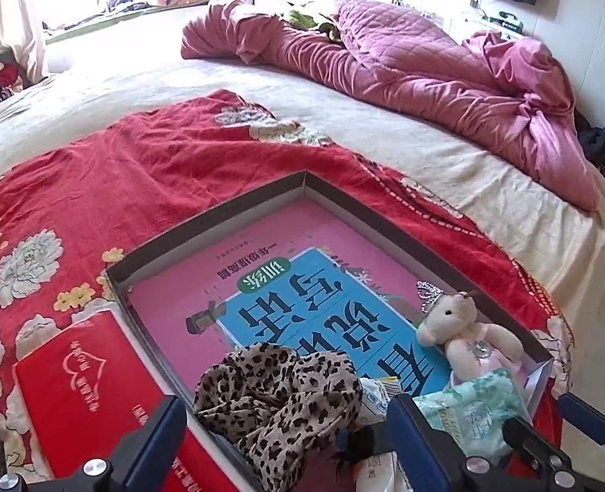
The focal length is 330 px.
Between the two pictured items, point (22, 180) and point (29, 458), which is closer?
point (29, 458)

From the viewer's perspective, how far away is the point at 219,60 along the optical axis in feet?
2.931

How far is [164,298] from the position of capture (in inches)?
9.74

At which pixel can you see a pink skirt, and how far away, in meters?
(495, 362), 0.197 meters

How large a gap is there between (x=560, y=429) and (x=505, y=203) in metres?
0.332

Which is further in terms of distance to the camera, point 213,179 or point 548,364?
point 213,179

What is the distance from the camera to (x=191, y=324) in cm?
23.5

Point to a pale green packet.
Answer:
(474, 409)

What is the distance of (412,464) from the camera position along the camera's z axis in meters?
0.080

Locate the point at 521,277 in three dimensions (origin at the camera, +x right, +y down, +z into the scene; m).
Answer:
(0.235, 0.022, 0.297)

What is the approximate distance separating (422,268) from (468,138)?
44.6 cm

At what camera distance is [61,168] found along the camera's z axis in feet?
1.352

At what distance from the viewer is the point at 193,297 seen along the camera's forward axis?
25.2 cm

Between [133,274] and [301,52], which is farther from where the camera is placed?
[301,52]

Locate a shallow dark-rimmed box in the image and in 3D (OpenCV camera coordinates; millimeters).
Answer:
[206,221], at (-87, -24, 292)

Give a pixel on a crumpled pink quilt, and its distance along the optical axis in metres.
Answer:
[426,66], 0.647 metres

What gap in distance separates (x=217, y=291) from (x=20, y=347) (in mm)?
189

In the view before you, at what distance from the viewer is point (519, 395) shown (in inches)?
6.51

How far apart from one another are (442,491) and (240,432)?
0.135 metres

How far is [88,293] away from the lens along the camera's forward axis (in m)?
0.250

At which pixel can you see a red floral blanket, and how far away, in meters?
(24, 216), 0.336 meters

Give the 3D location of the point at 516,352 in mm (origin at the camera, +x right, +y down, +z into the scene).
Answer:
(164, 71, 202)
